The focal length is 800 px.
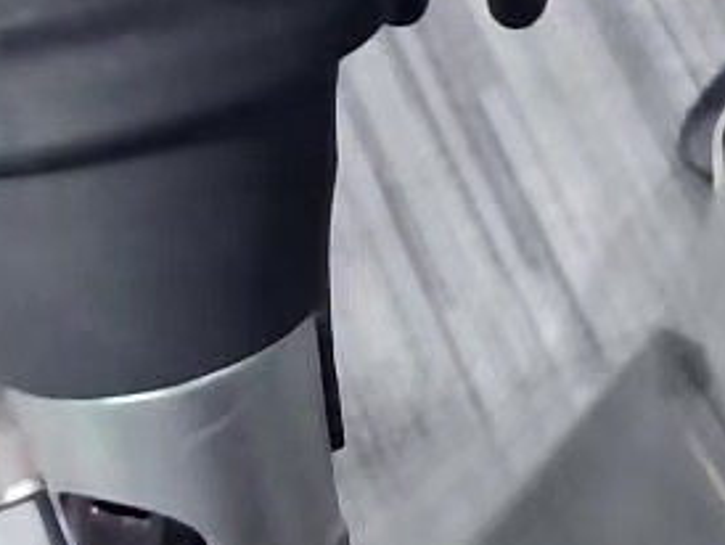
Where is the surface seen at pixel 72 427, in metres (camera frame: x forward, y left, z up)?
(0.064, 0.022, -0.012)

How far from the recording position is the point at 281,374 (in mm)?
66

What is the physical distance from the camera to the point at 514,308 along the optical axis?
2.035ft

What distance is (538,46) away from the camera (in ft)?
1.970

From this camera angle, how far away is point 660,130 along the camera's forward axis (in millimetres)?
568

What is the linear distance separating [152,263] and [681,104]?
57.3 cm

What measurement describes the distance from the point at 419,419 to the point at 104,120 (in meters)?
0.622

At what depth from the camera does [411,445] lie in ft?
2.158

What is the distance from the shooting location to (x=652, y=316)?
1.894ft

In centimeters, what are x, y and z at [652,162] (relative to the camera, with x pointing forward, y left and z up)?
(57.2, -21.1, 8.1)

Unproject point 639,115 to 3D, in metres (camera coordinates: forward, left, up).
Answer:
(0.573, -0.203, 0.116)

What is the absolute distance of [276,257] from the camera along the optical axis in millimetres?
62

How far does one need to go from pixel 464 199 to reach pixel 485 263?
53 mm

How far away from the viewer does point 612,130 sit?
582 millimetres

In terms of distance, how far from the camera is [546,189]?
1.986ft

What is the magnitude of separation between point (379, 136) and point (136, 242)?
2.013 feet
